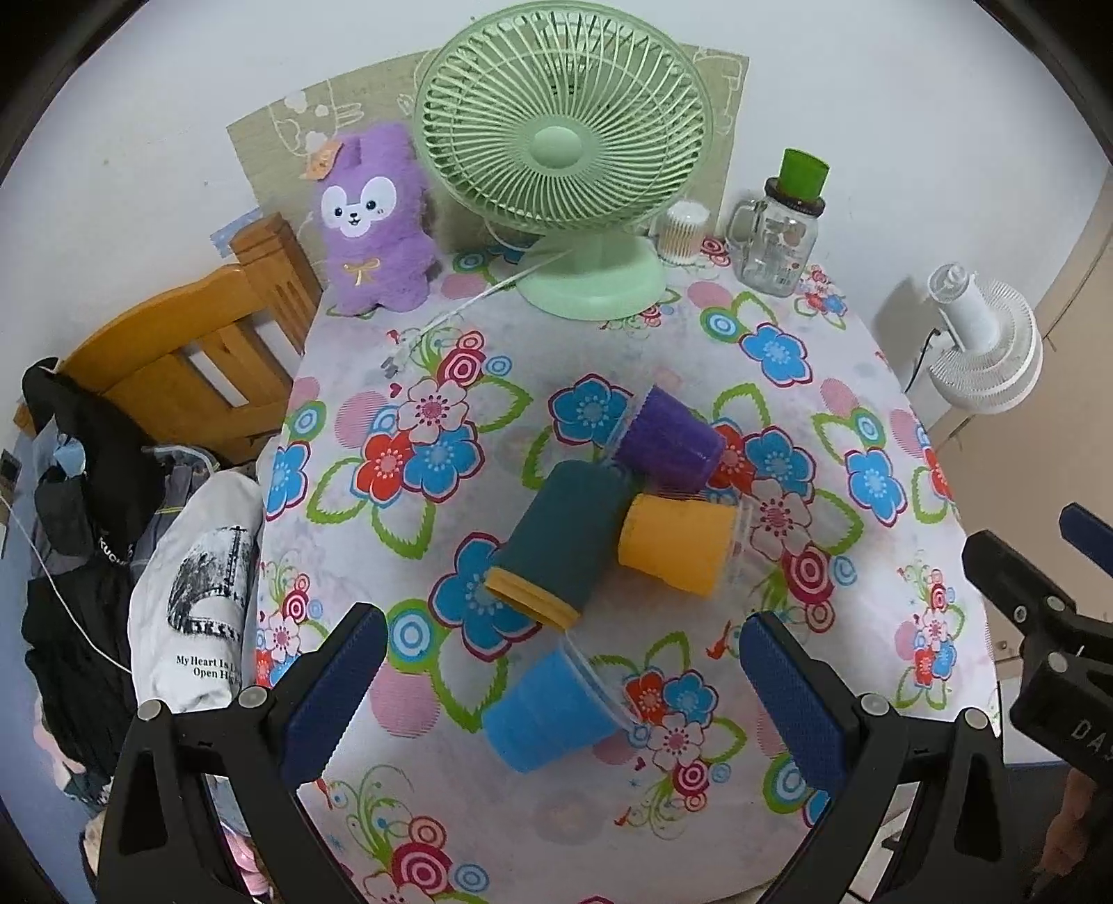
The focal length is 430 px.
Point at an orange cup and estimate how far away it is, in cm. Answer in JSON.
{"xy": [677, 543], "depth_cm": 26.4}
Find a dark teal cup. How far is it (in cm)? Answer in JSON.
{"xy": [562, 535], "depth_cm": 27.5}
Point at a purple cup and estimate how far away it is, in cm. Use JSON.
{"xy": [667, 445], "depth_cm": 30.0}
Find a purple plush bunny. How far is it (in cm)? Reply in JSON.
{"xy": [371, 222], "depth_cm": 35.3}
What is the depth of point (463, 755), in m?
0.258
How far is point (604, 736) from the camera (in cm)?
22.4
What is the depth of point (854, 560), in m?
0.307
